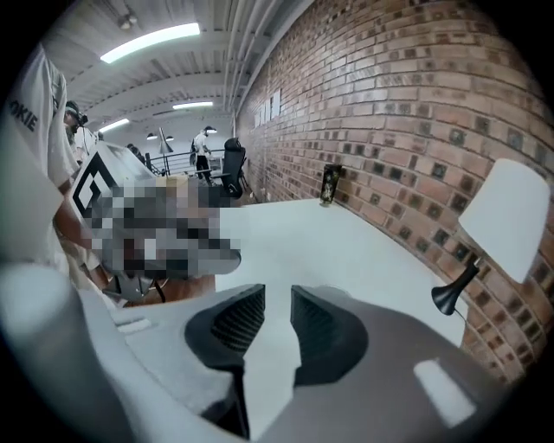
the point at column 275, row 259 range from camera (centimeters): 33.7
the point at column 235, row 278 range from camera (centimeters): 28.0
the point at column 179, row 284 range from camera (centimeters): 92.9
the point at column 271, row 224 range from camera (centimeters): 47.7
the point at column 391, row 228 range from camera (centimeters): 41.7
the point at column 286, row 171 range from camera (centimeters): 121.5
